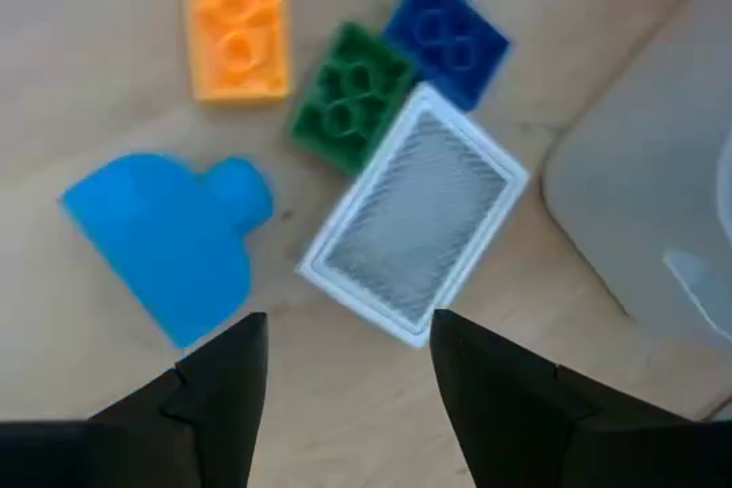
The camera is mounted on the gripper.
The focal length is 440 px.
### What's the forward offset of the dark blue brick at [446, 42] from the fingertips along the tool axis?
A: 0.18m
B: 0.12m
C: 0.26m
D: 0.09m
D

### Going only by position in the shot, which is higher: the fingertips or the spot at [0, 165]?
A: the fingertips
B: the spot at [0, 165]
B

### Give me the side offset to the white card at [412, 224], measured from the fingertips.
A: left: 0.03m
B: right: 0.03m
B

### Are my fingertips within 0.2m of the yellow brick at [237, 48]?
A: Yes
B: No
A

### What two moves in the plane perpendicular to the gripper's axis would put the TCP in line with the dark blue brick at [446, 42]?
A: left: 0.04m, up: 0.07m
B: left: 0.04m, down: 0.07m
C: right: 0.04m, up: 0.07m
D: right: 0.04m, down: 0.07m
C

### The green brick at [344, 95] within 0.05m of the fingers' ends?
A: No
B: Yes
A

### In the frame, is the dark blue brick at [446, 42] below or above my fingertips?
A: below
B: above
B

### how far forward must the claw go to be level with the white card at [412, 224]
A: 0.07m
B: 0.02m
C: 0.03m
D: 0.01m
A

